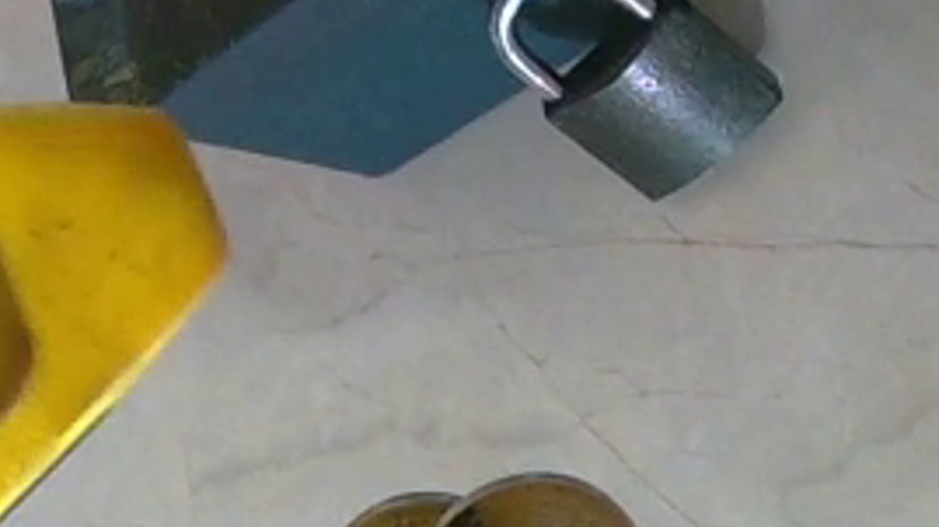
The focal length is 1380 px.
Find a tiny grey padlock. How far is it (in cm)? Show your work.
Location: (664, 92)
Endpoints: (570, 134), (673, 2)
Apparent span = √((673 - 570)² + (134 - 2)²) = 167 px
Actual span ≈ 3.0 cm
Distance = focal length × actual span / apparent span = 1380 × 3.0 / 167 = 24.8 cm
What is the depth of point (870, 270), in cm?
23.1
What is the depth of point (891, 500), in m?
0.22
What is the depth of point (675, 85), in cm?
23.5
